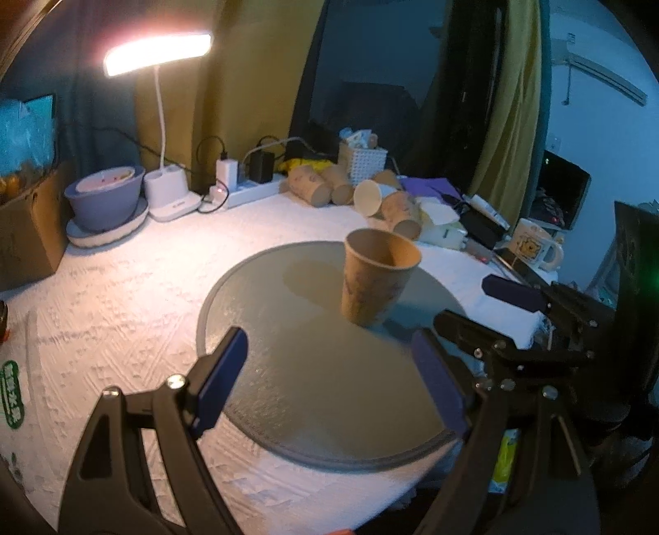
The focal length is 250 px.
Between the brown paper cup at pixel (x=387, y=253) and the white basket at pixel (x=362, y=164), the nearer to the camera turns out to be the brown paper cup.
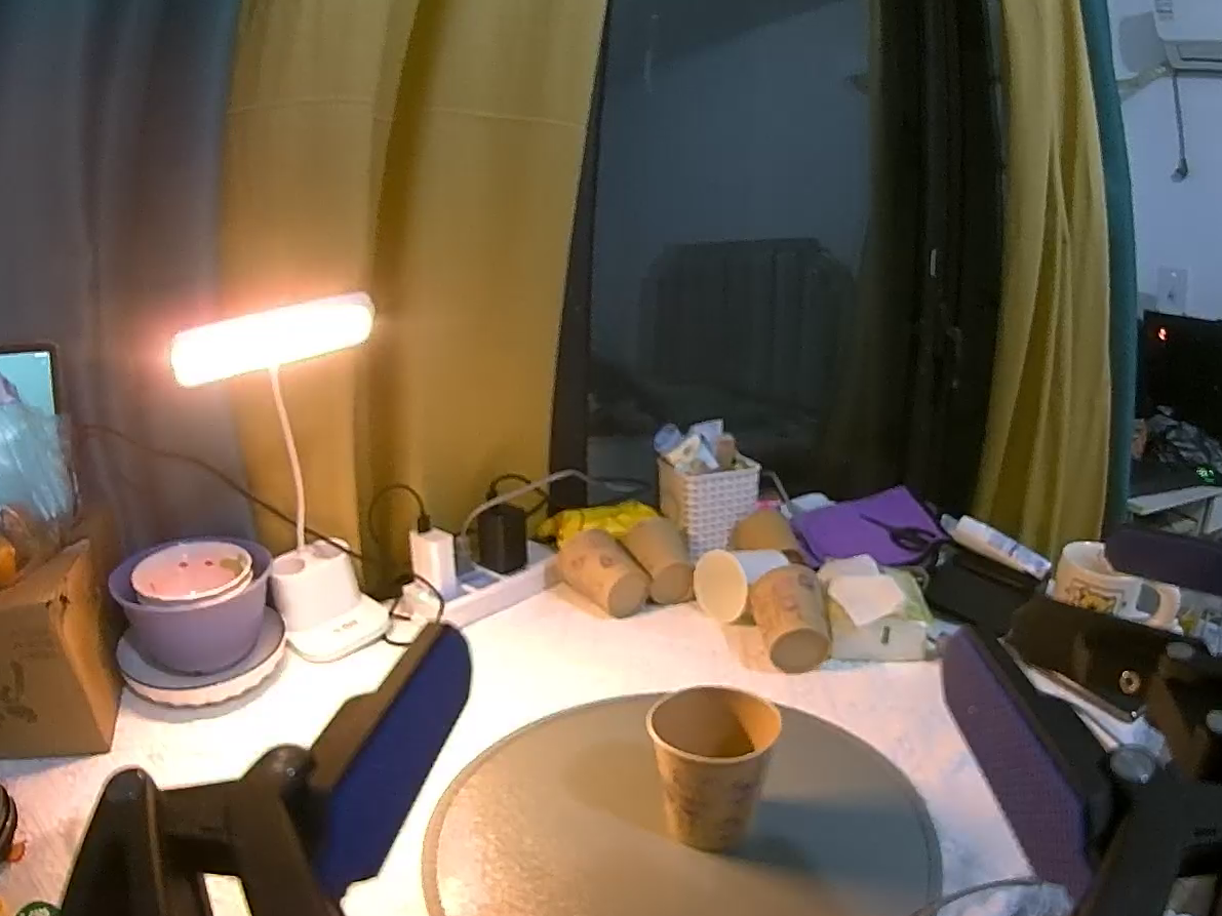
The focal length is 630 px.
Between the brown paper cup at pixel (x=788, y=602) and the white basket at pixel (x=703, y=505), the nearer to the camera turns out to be the brown paper cup.
